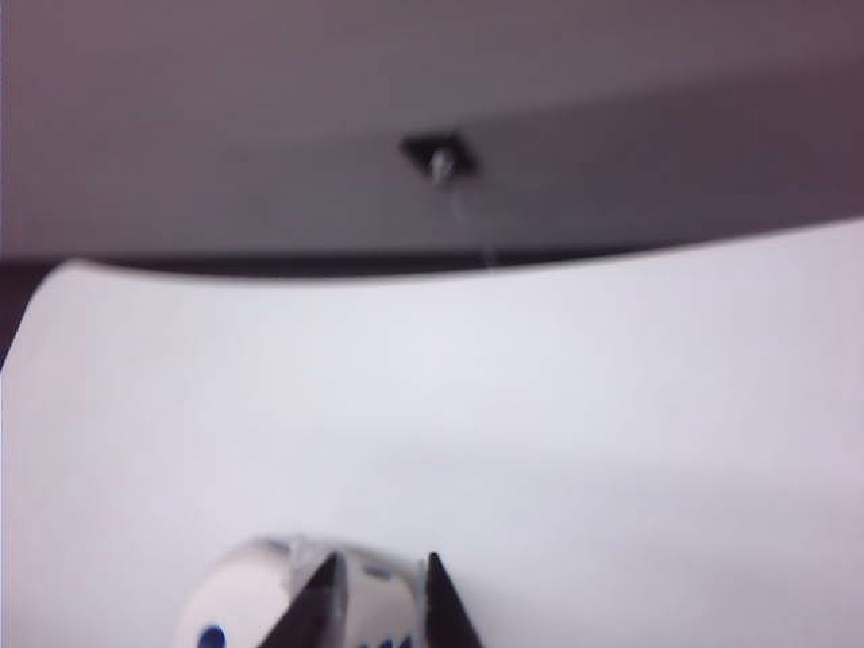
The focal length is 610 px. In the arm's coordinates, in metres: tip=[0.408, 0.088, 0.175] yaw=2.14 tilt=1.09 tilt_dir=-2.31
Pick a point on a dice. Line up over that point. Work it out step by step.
Dice: at (257, 594)
Going straight down, the gripper lands at: (640, 619)
Gap right in the image ≈ -0.143 m
Gap up in the image ≈ 0.005 m
Image right, in the arm's axes = (cos(yaw), sin(yaw)) = (cos(2.14), sin(2.14)) = (-0.539, 0.842)
Image up, in the arm's axes = (-sin(yaw), cos(yaw)) = (-0.842, -0.539)
Move = gap right * image right + gap up * image up = -0.143 * (-0.539, 0.842) + 0.005 * (-0.842, -0.539) = (0.073, -0.123) m
Target = tip + move = (0.408, 0.088) + (0.073, -0.123) = (0.481, -0.035) m
Distance to move = sqrt(0.073^2 + (-0.123)^2) = 0.143 m
Lined up already (within 0.02 m)? 0.143 >= 0.02, so no
